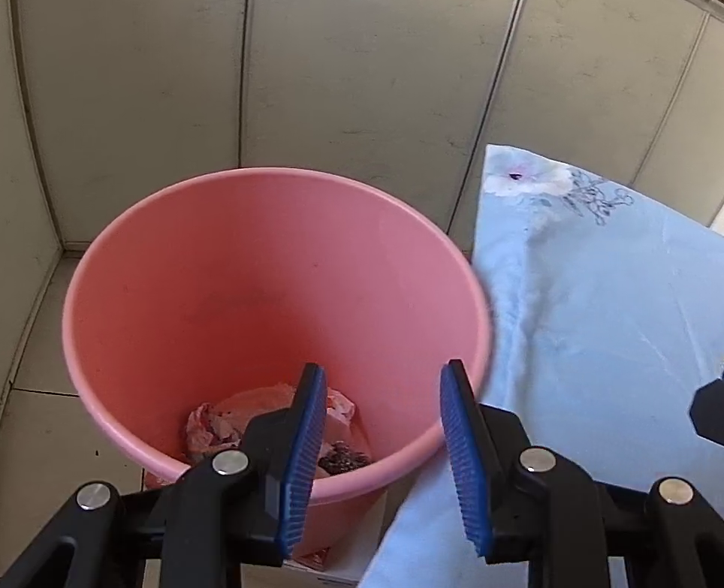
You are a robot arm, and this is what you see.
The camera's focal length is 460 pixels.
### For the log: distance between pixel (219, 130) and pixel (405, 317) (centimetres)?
51.1

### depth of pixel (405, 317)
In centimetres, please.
31.5

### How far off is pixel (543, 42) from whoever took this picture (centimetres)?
60.8

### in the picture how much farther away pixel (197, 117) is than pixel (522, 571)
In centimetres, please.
49.2

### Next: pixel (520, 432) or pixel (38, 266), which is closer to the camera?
pixel (520, 432)

